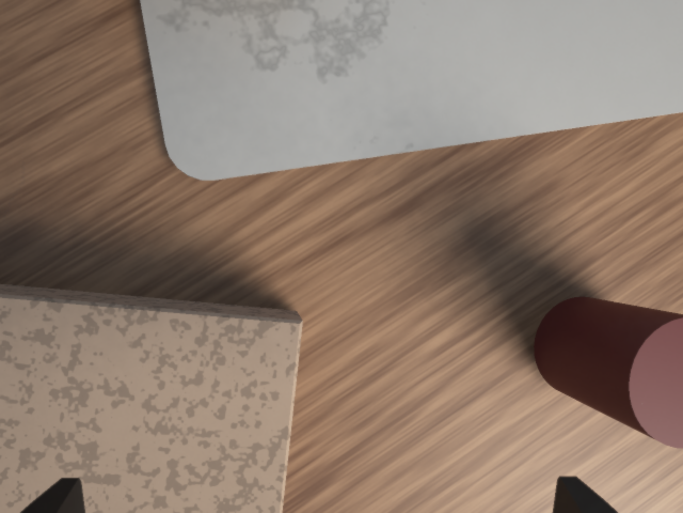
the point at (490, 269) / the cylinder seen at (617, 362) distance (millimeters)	50
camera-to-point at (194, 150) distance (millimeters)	170
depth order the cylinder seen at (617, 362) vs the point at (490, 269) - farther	point at (490, 269)
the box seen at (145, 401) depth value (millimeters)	151
